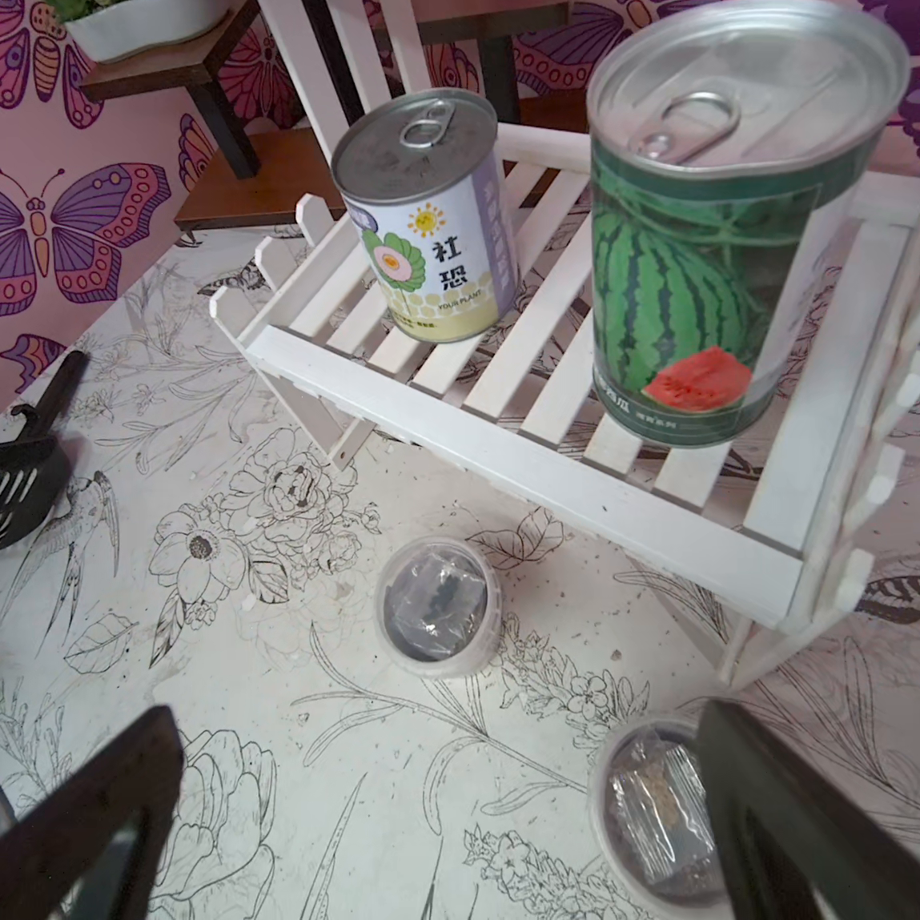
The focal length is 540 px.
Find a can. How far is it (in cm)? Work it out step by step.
Position in the image: (745, 101)
Endpoints: (591, 156), (820, 254)
Apparent size = √((820 - 591)² + (254 - 156)²) = 249 px
Physical size ≈ 6.6 cm
Depth = focal length × physical size / apparent size = 540 × 6.6 / 249 = 14.3 cm
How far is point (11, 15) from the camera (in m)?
0.52
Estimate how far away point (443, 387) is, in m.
0.27
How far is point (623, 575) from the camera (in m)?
0.33
